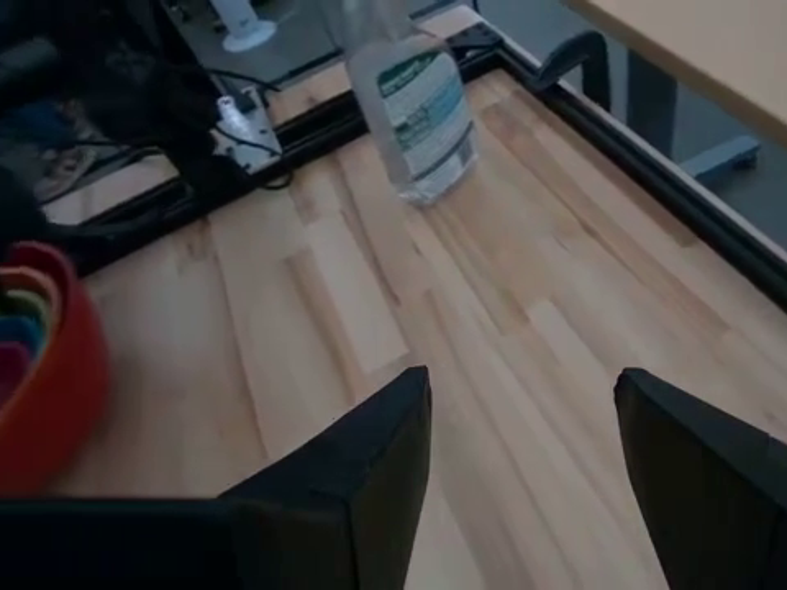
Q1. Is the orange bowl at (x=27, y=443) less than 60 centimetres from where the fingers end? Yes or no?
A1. yes

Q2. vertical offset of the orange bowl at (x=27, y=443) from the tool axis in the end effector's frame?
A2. 17.3 centimetres down

